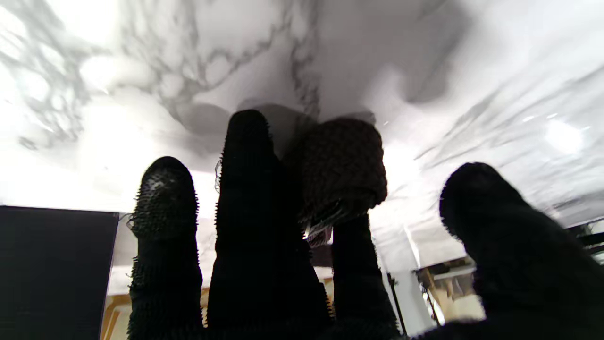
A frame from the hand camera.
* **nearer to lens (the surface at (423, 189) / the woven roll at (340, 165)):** the woven roll at (340, 165)
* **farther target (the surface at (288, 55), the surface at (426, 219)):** the surface at (426, 219)
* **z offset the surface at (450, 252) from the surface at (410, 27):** 23 inches
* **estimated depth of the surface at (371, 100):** 5 inches
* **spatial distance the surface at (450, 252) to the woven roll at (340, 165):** 29 inches
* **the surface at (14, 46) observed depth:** 3 inches
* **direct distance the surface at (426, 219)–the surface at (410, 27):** 11 inches
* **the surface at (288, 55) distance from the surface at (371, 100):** 2 inches
